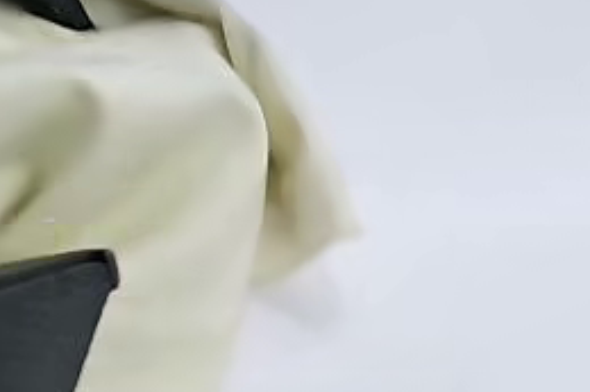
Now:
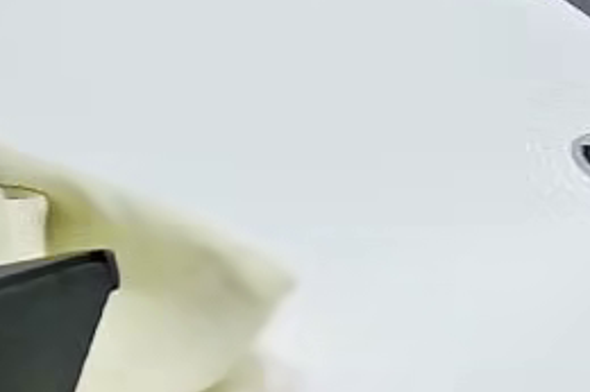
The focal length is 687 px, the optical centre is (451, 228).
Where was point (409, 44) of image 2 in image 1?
out of view
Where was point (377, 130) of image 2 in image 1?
[533, 24]
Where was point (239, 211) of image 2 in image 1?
[411, 78]
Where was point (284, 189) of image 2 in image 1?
[451, 65]
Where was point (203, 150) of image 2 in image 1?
[370, 8]
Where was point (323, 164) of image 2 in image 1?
[484, 47]
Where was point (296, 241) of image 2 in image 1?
[467, 119]
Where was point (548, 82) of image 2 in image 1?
out of view
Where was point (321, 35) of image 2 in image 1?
out of view
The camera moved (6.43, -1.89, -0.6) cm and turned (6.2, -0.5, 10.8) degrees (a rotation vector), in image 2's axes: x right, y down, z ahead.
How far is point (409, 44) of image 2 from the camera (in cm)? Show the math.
Match in image 1: out of view, so can't triangulate
Estimated depth ≈ 43.4 cm
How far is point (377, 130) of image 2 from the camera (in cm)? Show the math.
Match in image 1: (533, 24)
Lens distortion: small
Corrected for the turn = (533, 24) rotated by (-6.2, 0.5, -10.8) degrees = (505, 90)
Parallax in x = 505 - 377 = 128 px
Pixels from centre = 505 - 451 = 54 px
Depth = (focal length * move right - pixels from centre * move ahead) / parallax = (687 * 6.43 - 54 * (-0.6)) / 128 = (4417.41 - (-32.4)) / 128 = 4449.81 / 128 = 34.8 cm
